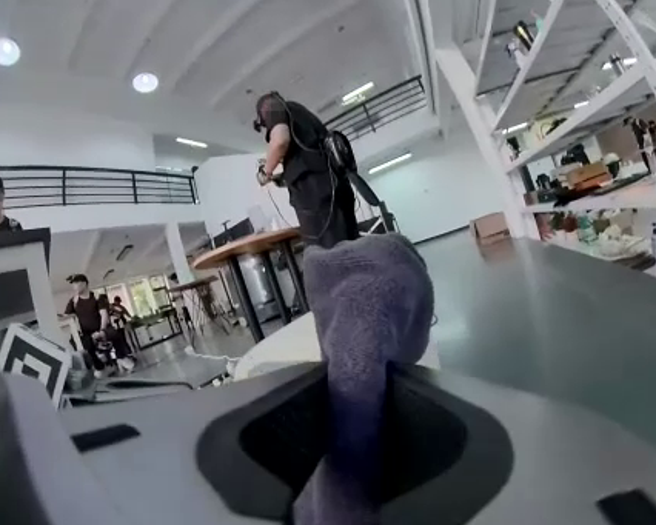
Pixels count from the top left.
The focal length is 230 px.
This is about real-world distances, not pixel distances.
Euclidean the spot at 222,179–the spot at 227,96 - 2.78 m
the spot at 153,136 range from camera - 4.84 m
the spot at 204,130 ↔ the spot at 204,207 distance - 2.58 m
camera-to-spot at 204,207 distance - 5.27 m
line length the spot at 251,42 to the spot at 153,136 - 3.37 m
